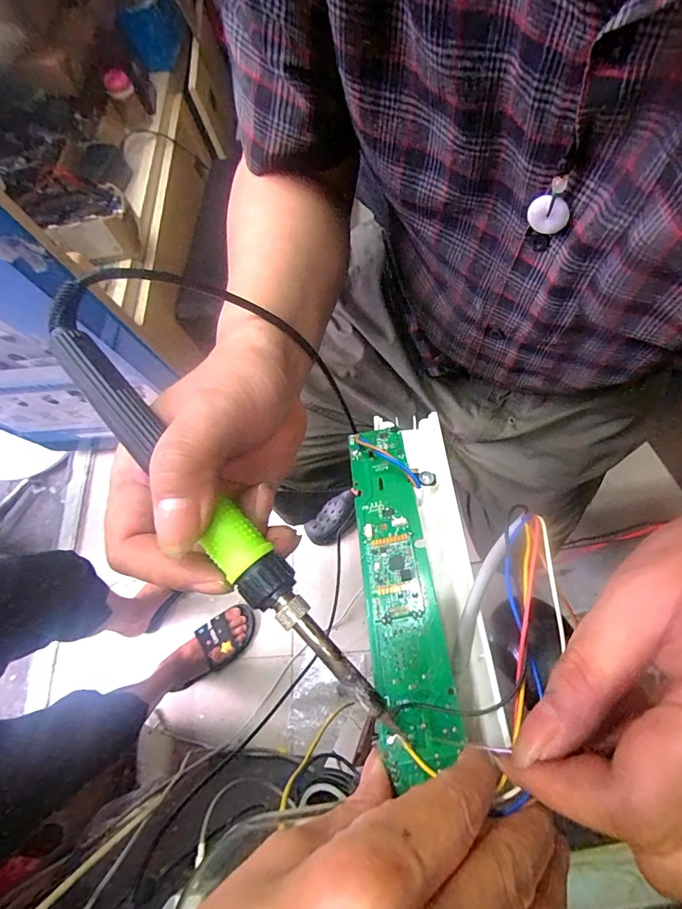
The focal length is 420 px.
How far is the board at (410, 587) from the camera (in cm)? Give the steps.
Edges: (368, 432), (426, 780)
True size ≈ 18.1 cm
Size in the image = √((426 − 368)² + (780 − 432)²) = 353 px
Depth = focal length × true size / size in the image = 420 × 18.1 / 353 = 21.5 cm
